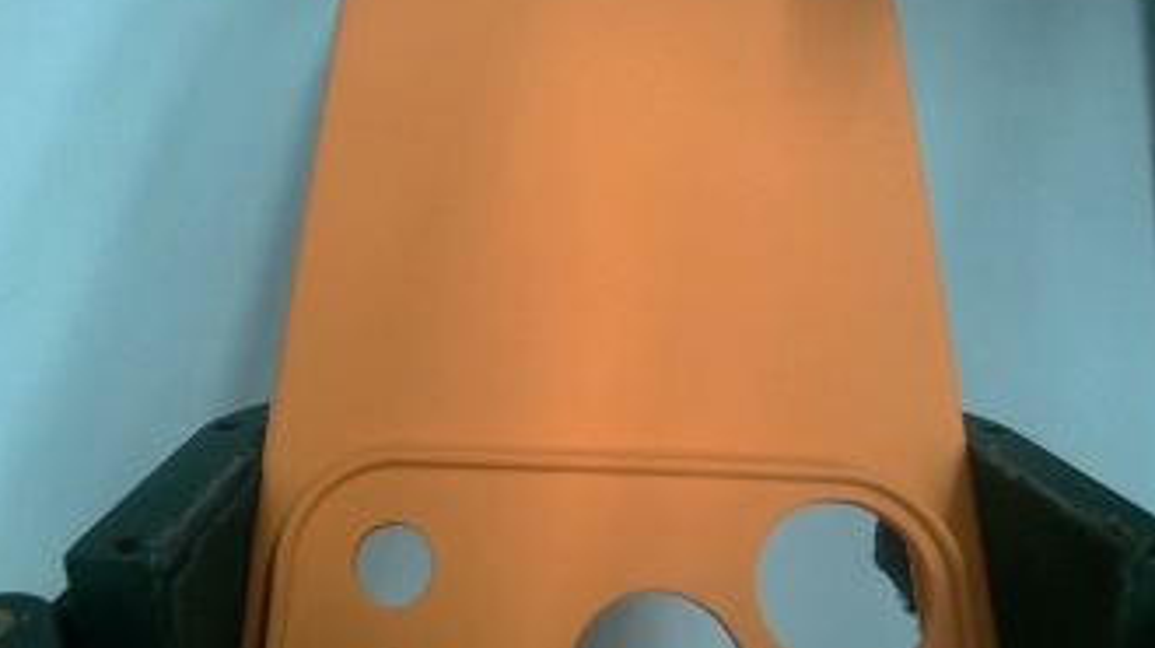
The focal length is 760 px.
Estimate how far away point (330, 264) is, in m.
0.079
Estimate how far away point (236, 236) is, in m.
0.171
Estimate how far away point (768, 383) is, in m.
0.074
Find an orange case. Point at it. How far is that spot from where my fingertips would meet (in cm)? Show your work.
Where the fingertips would meet: pixel (597, 439), depth ≈ 11.2 cm
Orange case: pixel (617, 355), depth ≈ 7.5 cm
Ahead = object depth - fingertip depth = 7.5 - 11.2 = -3.7 cm
Right of the fingertips ≈ -0.2 cm
Down from the fingertips ≈ -1.1 cm
Distance = √(ahead² + right² + down²) = √((-3.7)² + (-0.2)² + (-1.1)²) = 3.9 cm
